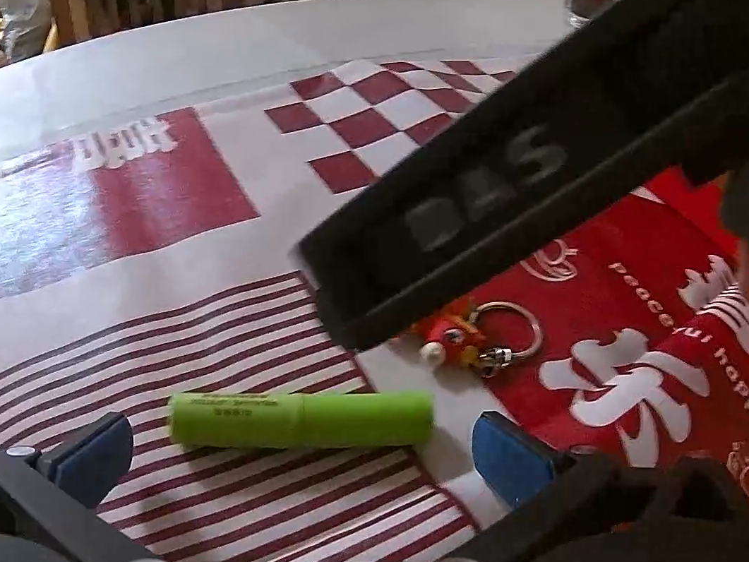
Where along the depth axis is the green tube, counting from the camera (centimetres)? 15.2 cm.
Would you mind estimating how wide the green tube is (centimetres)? 1.7 cm.
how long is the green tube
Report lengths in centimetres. 8.0 cm.
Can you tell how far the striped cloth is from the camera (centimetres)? 15.0 cm.
